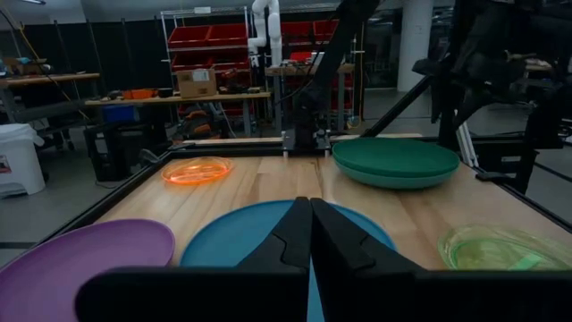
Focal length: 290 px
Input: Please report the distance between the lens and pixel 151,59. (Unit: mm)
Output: 3538 millimetres
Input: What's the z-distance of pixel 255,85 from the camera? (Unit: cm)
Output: 295 centimetres
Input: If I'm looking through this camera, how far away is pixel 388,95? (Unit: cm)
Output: 476 centimetres
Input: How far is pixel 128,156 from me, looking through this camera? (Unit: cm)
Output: 261 centimetres
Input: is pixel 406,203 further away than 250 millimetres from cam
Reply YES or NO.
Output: YES
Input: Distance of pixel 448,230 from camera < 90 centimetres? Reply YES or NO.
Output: YES
